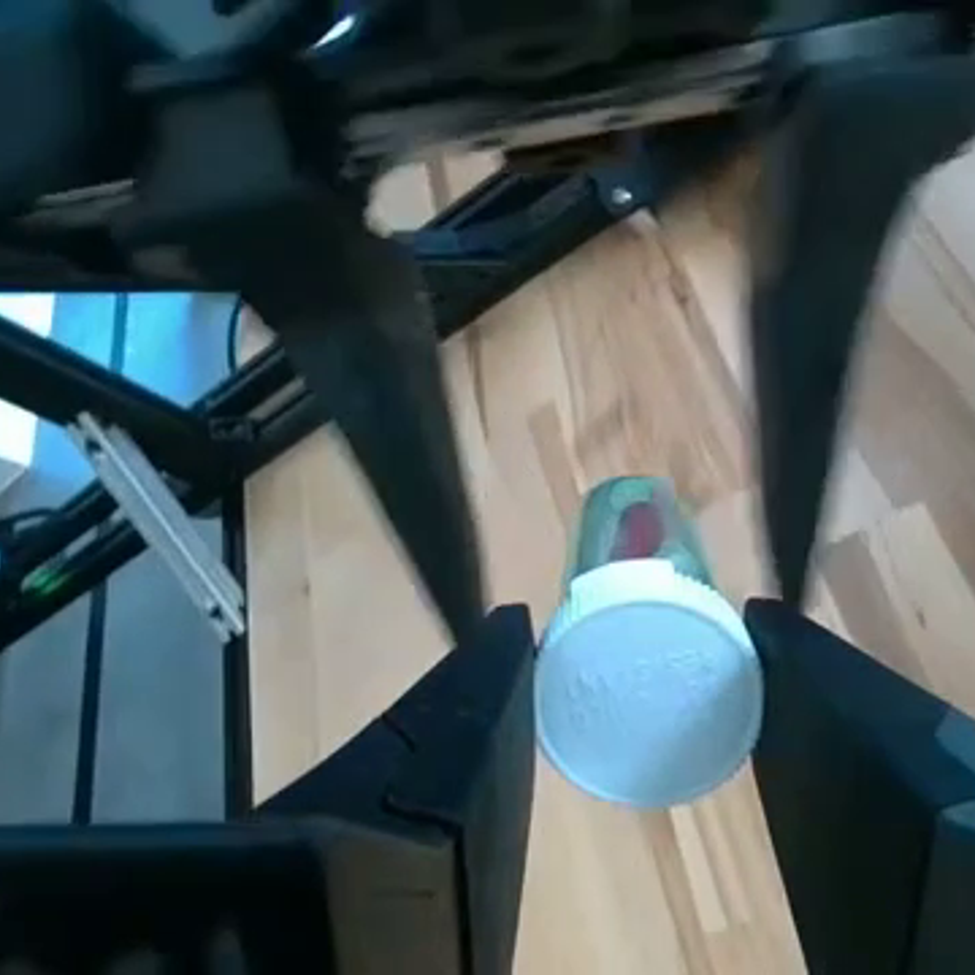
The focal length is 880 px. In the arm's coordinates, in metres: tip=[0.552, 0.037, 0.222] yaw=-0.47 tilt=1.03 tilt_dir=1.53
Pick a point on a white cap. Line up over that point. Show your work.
White cap: pixel (645, 697)
Spot straight below the gripper: (646, 636)
Offset right in the picture ≈ 0.004 m
Offset up in the picture ≈ -0.010 m
Picture right, in the arm's axes = (cos(yaw), sin(yaw)) = (cos(-0.47), sin(-0.47)) = (0.892, -0.453)
Picture up, in the arm's axes = (-sin(yaw), cos(yaw)) = (0.453, 0.892)
Move = offset right · picture right + offset up · picture up = 0.004 · (0.892, -0.453) + (-0.010) · (0.453, 0.892) = (-0.001, -0.011) m
Goal = tip + move = (0.552, 0.037) + (-0.001, -0.011) = (0.551, 0.026) m
Length of the move = √((-0.001)² + (-0.011)²) = 0.011 m
Lined up before moving (within 0.02 m)? 0.011 < 0.02, so yes
